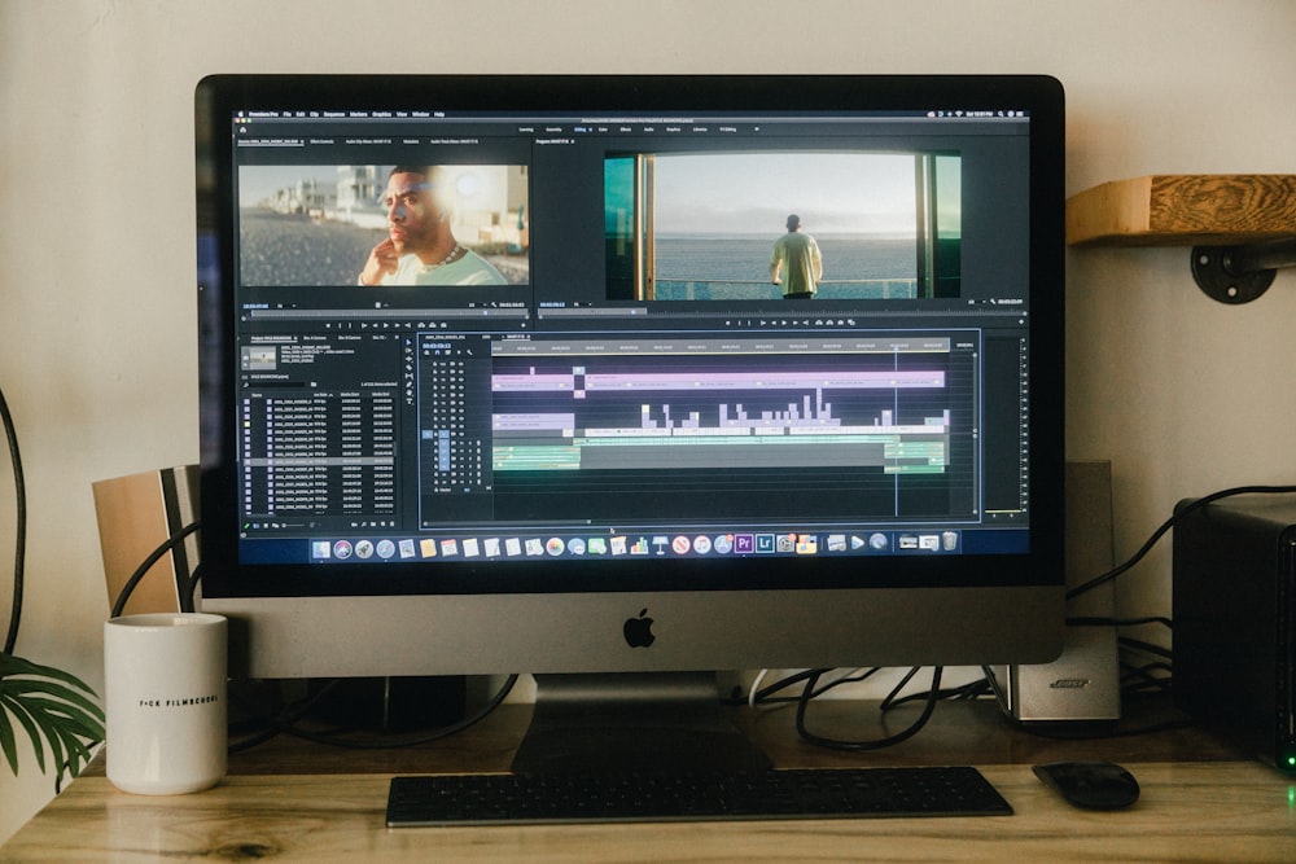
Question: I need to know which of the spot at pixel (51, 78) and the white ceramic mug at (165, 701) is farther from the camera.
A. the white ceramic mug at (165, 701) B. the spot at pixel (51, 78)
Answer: B

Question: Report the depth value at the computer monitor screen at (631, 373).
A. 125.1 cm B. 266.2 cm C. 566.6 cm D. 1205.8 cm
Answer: A

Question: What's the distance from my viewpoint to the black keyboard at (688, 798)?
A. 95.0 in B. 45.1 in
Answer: B

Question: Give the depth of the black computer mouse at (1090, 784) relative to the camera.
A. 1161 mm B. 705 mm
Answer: A

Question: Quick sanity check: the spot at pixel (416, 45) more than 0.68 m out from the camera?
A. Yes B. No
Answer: A

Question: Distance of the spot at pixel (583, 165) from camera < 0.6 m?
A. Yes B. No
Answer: B

